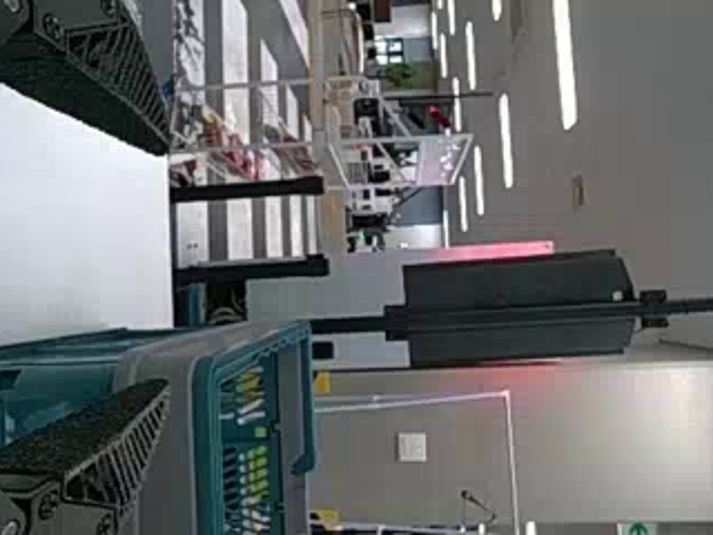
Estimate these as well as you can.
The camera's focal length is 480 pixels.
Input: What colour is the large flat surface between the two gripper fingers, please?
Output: The surface is white.
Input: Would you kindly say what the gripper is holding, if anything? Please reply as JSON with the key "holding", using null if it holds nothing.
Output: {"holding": null}
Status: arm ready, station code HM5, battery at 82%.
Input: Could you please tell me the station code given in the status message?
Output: HM5
Input: Can you tell how far the point at (555, 406) is from the camera?
Output: Roughly 2.16 metres.
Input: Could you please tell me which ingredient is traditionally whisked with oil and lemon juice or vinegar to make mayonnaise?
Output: Egg yolk
Input: camera to the point at (540, 324) distance pls
Output: Roughly 1.48 metres.
Input: Estimate how far from the lens the crate at (199, 444) is.
Output: Roughly 0.28 metres.
Input: If I drew a straight line from the point at (555, 406) to the crate at (199, 444), how long would it be?
Output: Roughly 2.18 metres.
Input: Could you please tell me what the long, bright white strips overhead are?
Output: Ceiling lights
